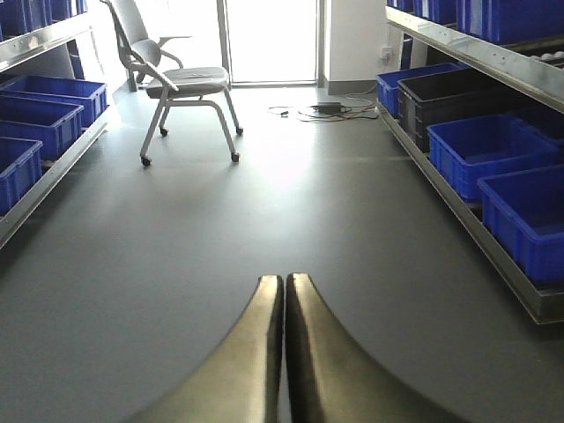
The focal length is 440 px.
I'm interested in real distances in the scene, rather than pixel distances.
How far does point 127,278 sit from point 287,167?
3.710 feet

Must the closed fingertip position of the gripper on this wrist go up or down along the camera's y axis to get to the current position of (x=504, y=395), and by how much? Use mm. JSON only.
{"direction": "down", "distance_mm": 487}

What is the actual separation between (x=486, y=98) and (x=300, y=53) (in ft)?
7.77

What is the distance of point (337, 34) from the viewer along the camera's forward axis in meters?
3.52

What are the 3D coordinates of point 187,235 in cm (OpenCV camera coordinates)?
(-40.8, 16.7, 188.2)

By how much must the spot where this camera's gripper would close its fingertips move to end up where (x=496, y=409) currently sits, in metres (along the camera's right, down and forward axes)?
(0.543, 0.508, 0.991)

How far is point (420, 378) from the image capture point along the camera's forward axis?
120.3cm

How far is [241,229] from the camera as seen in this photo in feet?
6.27

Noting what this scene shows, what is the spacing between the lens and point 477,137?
186.2cm

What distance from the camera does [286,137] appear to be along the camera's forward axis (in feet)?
9.48

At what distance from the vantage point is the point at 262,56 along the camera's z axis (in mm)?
3982

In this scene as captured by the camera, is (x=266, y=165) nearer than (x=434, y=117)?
No

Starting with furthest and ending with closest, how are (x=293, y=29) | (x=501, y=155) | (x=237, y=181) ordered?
(x=293, y=29)
(x=237, y=181)
(x=501, y=155)

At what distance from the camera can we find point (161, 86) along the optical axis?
238.1 centimetres

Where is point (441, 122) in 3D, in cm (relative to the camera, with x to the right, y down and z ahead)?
(70.6, -33.0, 194.4)

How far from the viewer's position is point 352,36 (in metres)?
3.53

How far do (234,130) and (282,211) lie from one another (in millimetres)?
1174

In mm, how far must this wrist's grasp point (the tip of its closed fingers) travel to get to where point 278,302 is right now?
23

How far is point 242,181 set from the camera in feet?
7.63

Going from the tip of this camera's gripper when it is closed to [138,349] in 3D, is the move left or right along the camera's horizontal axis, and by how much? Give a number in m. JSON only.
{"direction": "left", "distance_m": 0.435}

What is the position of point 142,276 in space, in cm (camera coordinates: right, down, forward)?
(-52.4, 29.8, 164.3)

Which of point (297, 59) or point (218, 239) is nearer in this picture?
point (218, 239)

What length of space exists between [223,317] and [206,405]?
4.719ft

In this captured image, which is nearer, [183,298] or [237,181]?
[183,298]

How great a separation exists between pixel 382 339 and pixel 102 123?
209.5cm

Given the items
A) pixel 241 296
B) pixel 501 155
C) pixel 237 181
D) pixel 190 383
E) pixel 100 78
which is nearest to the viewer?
pixel 190 383

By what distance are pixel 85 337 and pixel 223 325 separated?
1.415 ft
